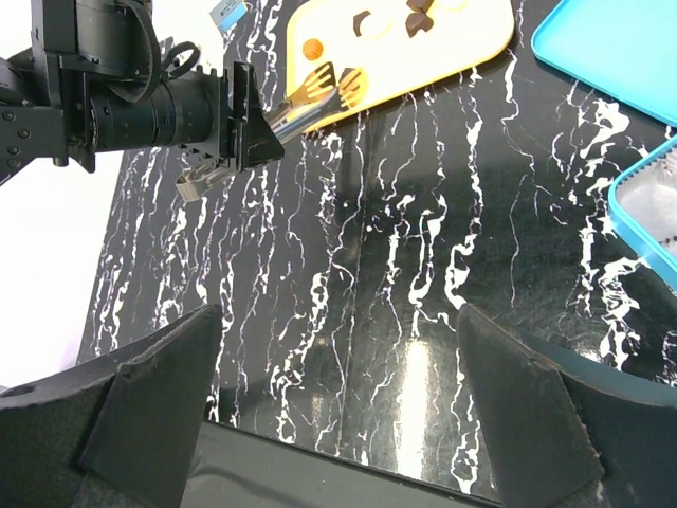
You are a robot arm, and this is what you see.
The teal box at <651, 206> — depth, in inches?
Roughly 13.4 in

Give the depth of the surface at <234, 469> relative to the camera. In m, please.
Roughly 0.513 m

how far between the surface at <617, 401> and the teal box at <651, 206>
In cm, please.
Roughly 35.9 cm

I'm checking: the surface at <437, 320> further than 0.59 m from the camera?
No

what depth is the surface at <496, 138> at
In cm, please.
Roughly 43.2 cm

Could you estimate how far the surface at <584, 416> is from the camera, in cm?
Roughly 7.1 cm

